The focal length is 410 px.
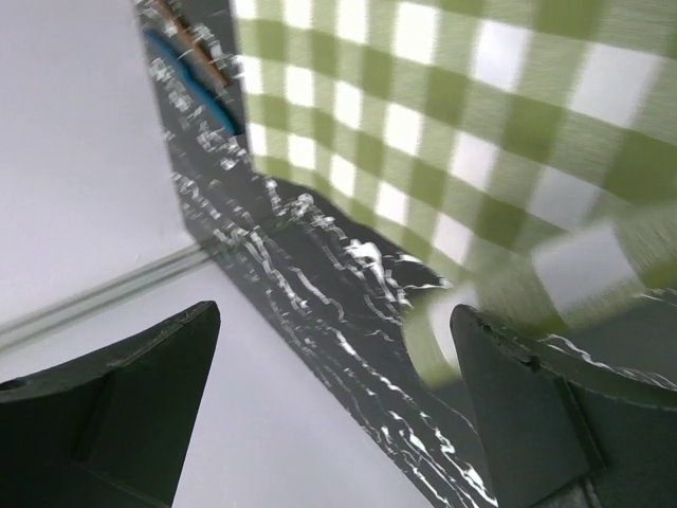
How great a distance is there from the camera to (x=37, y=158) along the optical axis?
1.638ft

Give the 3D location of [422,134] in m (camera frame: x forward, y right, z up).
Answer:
(0.228, 0.046, 0.068)

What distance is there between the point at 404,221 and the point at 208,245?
435mm

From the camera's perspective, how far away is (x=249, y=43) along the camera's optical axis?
11.69 inches

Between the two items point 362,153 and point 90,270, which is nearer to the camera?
point 362,153

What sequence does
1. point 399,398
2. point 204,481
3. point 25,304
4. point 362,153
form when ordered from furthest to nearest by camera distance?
point 25,304
point 204,481
point 399,398
point 362,153

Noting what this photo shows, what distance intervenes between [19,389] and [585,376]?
0.10 metres

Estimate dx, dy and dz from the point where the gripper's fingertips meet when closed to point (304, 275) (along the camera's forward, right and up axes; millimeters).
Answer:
(271, -35, 1)

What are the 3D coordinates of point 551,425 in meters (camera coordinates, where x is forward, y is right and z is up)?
(0.082, 0.043, -0.034)

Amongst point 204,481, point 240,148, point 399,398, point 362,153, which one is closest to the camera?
point 362,153

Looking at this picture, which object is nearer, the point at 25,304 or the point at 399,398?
the point at 399,398

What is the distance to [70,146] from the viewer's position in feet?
1.70

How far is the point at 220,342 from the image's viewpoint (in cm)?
60.4

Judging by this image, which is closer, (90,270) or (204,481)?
(204,481)

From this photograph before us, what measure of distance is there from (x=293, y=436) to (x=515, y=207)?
416 mm

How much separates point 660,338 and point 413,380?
0.20 m

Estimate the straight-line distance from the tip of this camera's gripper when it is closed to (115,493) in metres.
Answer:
0.09

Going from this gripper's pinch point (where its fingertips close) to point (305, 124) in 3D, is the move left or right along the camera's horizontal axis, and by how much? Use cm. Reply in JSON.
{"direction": "left", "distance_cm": 2.4}

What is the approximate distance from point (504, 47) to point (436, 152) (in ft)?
0.21

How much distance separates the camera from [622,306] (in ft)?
0.60

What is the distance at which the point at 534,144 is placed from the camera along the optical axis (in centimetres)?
18.2

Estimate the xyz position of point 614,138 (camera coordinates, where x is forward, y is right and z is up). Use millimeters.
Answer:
(157, 106, 46)

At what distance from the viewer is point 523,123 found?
18.2 cm

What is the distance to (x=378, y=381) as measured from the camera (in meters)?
0.39

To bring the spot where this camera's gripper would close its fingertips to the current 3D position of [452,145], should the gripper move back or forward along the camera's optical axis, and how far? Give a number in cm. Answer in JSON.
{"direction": "forward", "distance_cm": 6.7}

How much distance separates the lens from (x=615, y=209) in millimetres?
167
